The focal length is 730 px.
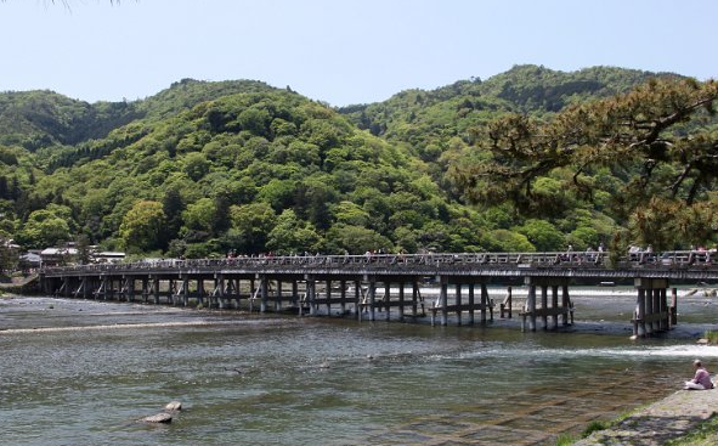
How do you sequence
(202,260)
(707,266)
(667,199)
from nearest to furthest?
1. (667,199)
2. (707,266)
3. (202,260)

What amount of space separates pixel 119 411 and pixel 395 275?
28832 millimetres

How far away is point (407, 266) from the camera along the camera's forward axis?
4289cm

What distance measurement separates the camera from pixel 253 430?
15.7 metres

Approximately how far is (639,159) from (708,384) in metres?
7.16

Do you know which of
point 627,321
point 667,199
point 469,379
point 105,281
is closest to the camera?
point 667,199

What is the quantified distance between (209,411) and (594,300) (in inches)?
1980

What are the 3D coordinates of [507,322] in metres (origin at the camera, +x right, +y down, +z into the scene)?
(8.49, 5.71, 41.39)

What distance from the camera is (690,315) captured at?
44.4 meters

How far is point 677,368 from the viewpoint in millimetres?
22345

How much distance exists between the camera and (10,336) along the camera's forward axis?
36.7m

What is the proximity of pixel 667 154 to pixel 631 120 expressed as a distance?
836 mm

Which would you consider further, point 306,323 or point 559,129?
point 306,323

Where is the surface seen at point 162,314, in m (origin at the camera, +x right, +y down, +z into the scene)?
(-14.12, 6.58, 53.45)

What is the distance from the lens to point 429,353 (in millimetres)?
28511

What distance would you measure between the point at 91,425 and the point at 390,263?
97.8ft

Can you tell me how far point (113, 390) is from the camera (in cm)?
2103

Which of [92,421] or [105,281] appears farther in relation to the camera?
[105,281]

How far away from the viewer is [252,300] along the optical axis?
2206 inches

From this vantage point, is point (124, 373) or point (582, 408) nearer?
point (582, 408)

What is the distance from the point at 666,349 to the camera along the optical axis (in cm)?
2735

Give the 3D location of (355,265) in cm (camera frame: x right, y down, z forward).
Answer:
(-21, 273, 4698)

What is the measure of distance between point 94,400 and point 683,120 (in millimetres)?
15829
